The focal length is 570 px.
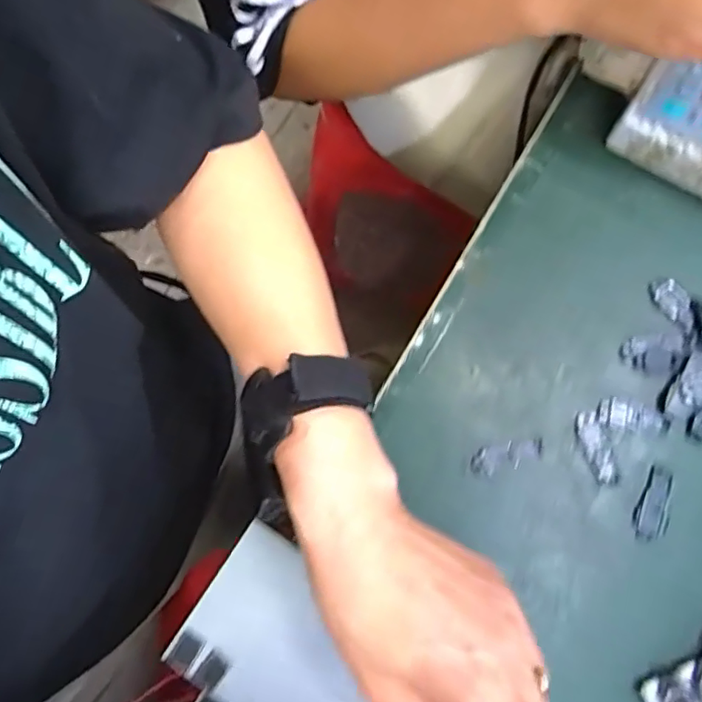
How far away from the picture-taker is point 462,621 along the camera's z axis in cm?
22.1

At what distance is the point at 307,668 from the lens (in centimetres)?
28.6

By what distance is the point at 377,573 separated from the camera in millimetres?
228

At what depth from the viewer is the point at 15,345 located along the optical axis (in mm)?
202

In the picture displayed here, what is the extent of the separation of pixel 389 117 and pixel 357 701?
519 millimetres

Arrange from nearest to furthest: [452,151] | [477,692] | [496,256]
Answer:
[477,692] → [496,256] → [452,151]

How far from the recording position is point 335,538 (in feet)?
0.764

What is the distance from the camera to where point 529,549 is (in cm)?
30.5

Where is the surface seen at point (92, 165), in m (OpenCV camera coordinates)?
(-0.097, -0.069, 0.213)

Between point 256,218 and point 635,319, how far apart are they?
225 mm

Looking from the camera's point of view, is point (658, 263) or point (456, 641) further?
point (658, 263)

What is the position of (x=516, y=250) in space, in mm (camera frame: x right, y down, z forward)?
(101, -61, 346)

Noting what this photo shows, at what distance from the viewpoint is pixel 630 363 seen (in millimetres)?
328

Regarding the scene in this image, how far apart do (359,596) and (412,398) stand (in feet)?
0.422

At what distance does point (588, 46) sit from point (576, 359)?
0.638 feet

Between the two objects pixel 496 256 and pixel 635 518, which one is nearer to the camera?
pixel 635 518

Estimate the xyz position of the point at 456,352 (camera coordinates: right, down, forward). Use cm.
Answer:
(6.2, 0.1, 33.3)

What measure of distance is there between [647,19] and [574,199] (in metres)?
0.101

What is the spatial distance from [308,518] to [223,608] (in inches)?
3.91

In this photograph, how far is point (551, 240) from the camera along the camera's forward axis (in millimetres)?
347

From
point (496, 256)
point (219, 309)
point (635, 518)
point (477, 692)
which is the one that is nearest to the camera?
point (477, 692)

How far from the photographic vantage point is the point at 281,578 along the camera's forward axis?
0.299 m

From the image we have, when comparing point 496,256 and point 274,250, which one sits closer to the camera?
point 274,250
